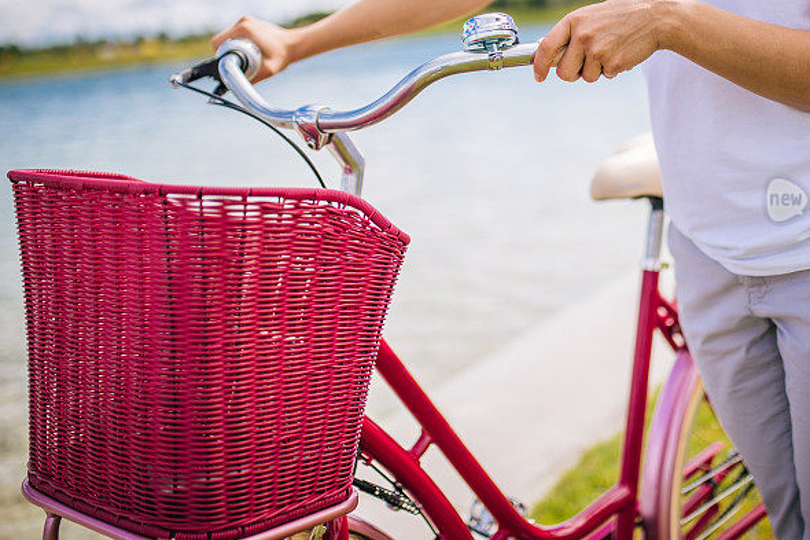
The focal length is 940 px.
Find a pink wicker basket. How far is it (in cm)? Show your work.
Position in the image: (198, 346)
Edges: (28, 311), (368, 385)
Span in pixels = √((368 - 28)² + (385 - 311)²) = 348 px
Actual span ≈ 32.5 cm
Depth = focal length × actual span / span in pixels = 940 × 32.5 / 348 = 87.8 cm
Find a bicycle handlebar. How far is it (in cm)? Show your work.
Position in the image: (330, 122)
Edges: (173, 84), (530, 59)
Span in pixels = √((530 - 173)² + (84 - 59)²) = 358 px
Actual span ≈ 39.3 cm
Depth = focal length × actual span / span in pixels = 940 × 39.3 / 358 = 103.2 cm
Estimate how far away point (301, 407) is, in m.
0.914
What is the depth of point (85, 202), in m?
0.872
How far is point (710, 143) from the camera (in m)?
1.203
